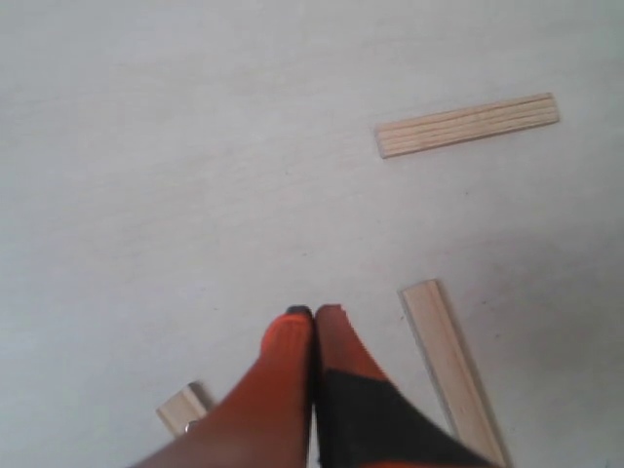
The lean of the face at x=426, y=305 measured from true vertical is 80 deg.
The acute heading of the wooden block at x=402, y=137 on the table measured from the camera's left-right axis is 14 deg.
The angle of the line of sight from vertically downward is 13 deg.
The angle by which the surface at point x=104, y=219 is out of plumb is 90 deg.
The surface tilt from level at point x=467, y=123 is 3 deg.
